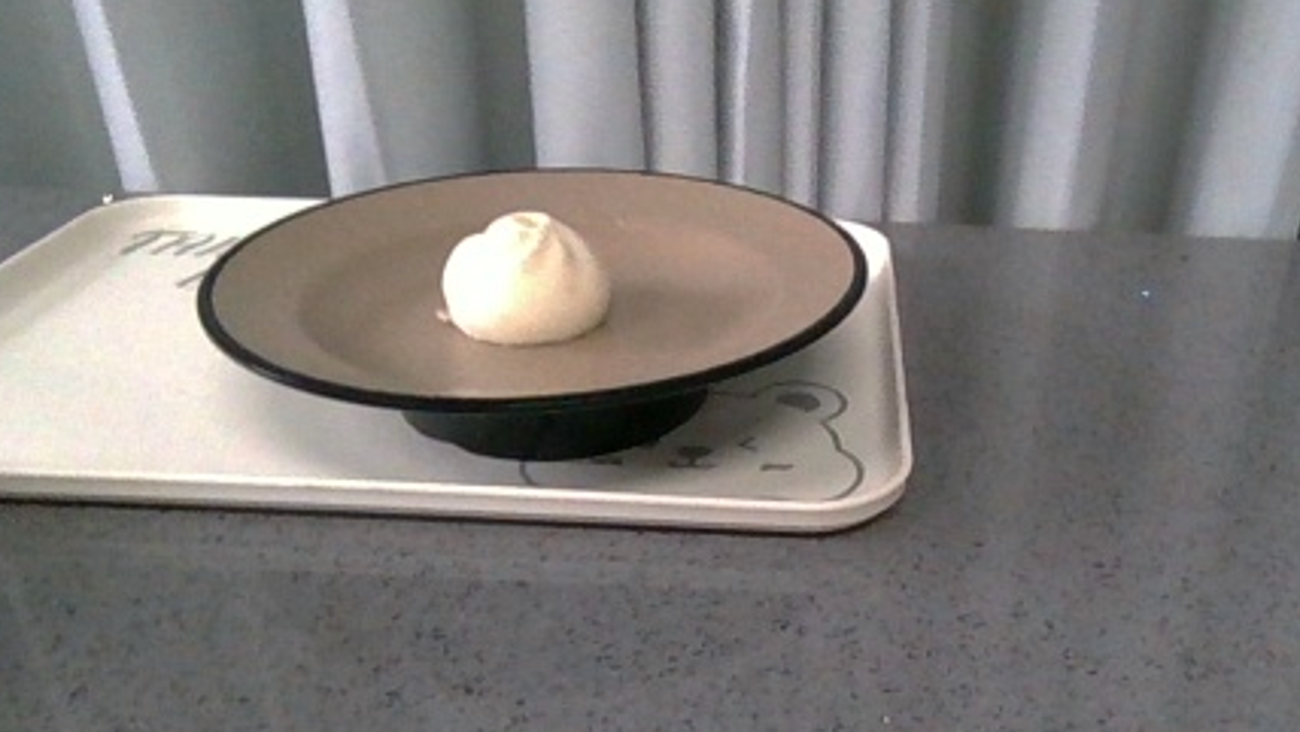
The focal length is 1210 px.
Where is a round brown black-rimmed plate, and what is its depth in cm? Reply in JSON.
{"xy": [721, 283], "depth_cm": 47.5}
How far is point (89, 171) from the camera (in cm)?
70.1
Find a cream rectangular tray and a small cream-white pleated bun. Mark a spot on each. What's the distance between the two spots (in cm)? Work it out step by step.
Cream rectangular tray: at (19, 387), depth ~ 45.6 cm
Small cream-white pleated bun: at (526, 274), depth ~ 41.8 cm
Gap in the image plane ~ 20.4 cm
Depth gap = 45.6 - 41.8 = 3.8 cm
Straight-line distance = sqrt(gap in the image plane**2 + depth gap**2) = sqrt(20.4**2 + 3.8**2) = 20.8 cm
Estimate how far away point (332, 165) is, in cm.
65.1
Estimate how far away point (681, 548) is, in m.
0.37
